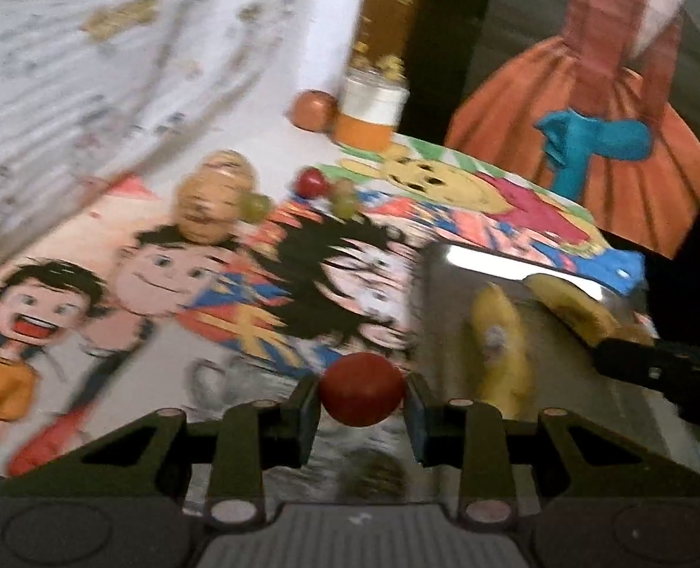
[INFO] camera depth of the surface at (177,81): 13.0 in
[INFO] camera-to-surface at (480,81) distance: 30.3 in
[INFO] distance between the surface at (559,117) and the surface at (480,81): 6.9 in
